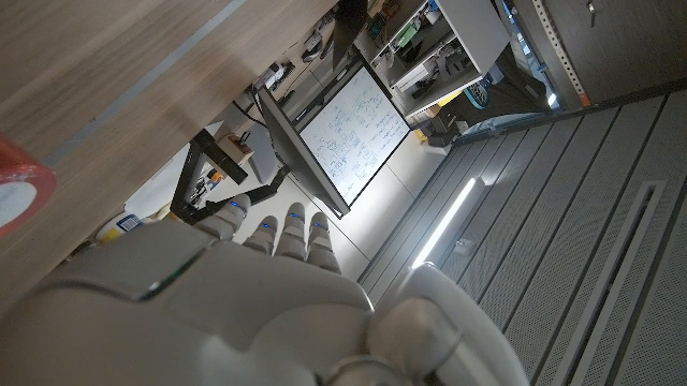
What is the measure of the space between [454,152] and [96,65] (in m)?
3.013

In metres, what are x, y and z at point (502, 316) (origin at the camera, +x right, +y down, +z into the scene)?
(0.920, 0.612, 1.334)

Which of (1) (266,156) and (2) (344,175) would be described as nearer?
(1) (266,156)

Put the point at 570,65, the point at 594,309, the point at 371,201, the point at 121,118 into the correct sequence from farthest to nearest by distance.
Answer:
the point at 371,201 > the point at 570,65 > the point at 594,309 > the point at 121,118

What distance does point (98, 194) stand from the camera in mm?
373

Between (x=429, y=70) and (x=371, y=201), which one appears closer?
(x=429, y=70)

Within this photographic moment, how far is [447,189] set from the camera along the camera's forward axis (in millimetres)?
2434

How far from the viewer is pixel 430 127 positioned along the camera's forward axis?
239.8 cm

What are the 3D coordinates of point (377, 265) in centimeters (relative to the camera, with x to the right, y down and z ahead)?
(39.6, 63.3, 244.4)

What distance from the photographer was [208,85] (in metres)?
0.394

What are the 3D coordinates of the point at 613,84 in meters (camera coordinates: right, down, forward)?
(1.852, -0.715, 1.605)

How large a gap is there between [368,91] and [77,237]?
2156 millimetres

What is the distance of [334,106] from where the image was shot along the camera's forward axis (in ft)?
6.846

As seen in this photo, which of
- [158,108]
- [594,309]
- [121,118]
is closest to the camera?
[121,118]

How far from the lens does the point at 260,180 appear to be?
4.361 ft

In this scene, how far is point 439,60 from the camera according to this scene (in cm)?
193.6

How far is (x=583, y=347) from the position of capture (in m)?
1.036

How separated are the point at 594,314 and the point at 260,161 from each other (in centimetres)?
171.9

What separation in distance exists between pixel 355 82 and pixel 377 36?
447 millimetres

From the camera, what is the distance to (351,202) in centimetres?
218.8

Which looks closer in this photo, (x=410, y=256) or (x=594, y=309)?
(x=594, y=309)

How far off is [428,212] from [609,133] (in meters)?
1.321

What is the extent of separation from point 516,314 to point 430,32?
1902mm
